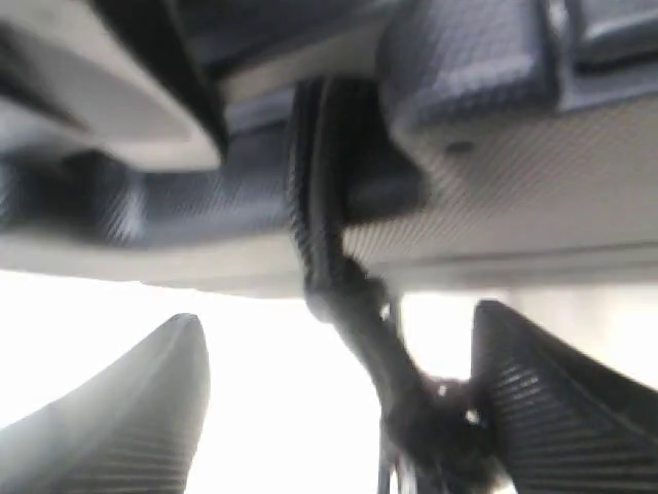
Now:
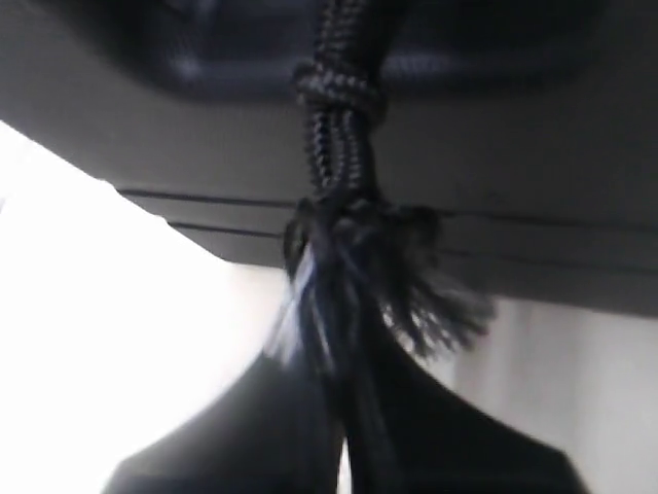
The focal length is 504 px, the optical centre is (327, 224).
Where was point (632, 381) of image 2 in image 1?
[652, 311]
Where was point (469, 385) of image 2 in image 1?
hidden
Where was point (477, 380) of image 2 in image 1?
hidden
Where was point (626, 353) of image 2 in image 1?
[642, 283]
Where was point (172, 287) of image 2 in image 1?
[204, 300]
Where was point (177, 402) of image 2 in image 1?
[235, 405]
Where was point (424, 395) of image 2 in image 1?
on the gripper
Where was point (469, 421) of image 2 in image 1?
on the gripper
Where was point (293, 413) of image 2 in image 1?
on the gripper
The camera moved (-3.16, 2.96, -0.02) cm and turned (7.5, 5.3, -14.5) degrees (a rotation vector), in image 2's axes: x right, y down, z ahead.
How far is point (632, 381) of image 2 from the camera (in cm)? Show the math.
Match in image 1: (652, 311)
Lens distortion: small
With the camera's turn undone = (652, 311) rotated by (-7.5, -5.3, 14.5) degrees = (562, 447)
Shift in x = 562 - 632 = -70 px
Pixels from centre = 562 - 327 = 235 px
Depth = (focal length × move right - pixels from centre × move ahead) / shift = (504 × (-3.16) - 235 × (-0.02)) / (-70) = (-1592.64 - (-4.7)) / (-70) = -1587.94 / (-70) = 22.7 cm
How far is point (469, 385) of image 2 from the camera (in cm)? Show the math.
Match in image 1: hidden, so can't triangulate
Depth ≈ 24.8 cm
